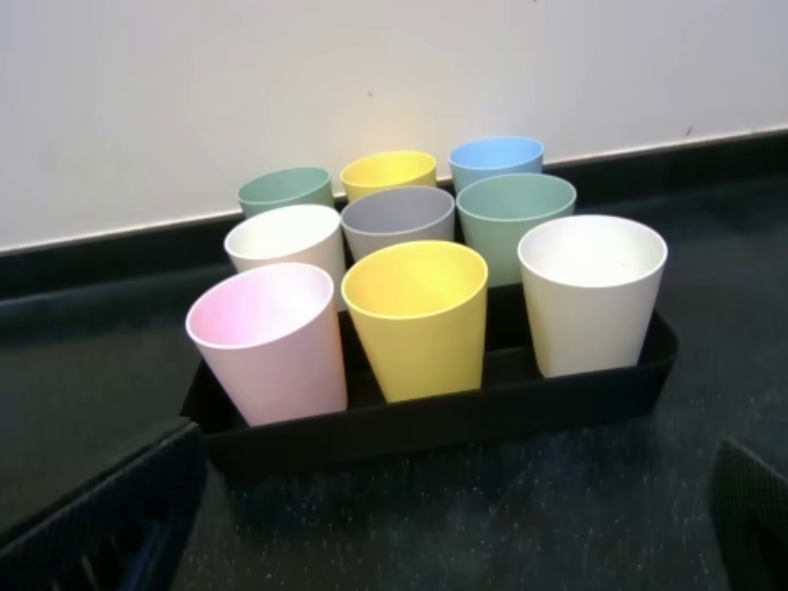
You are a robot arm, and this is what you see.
(1) Give your best guess for how wide the yellow cup seen at (416, 284) is.
Options: 6.2 centimeters | 15.4 centimeters | 9.8 centimeters | 4.0 centimeters
Solution: 6.2 centimeters
(2) Give your best guess for how wide the white cup seen at (591, 255) is.
Options: 10.0 centimeters | 15.7 centimeters | 6.4 centimeters | 24.4 centimeters
Solution: 6.4 centimeters
(3) Give your best guess for how wide the pink cup seen at (263, 319) is.
Options: 11.8 centimeters | 6.5 centimeters
Solution: 6.5 centimeters
(4) Tell me how far into the scene the yellow cup seen at (416, 284) sits, measured from the camera.
Options: 30.2 centimeters | 14.5 centimeters
Solution: 30.2 centimeters
